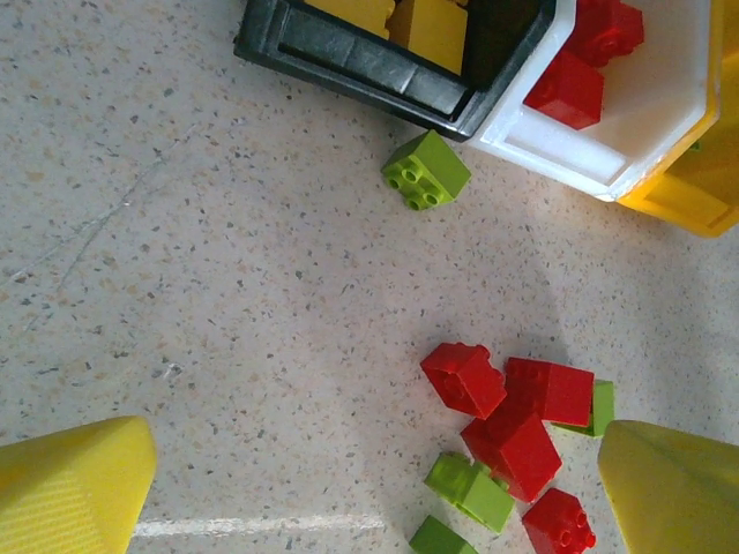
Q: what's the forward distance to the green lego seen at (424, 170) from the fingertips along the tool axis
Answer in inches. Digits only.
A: 5.8
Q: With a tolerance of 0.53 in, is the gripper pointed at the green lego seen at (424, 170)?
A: nope
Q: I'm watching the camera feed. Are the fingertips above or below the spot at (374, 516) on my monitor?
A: above
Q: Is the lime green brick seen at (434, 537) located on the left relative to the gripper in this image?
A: nope
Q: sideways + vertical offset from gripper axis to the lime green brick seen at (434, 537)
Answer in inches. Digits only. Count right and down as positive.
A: (1.2, 6.0)
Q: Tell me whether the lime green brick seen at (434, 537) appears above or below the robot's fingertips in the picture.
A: below
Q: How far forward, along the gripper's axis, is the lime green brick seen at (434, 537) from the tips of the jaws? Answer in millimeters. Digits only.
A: 78
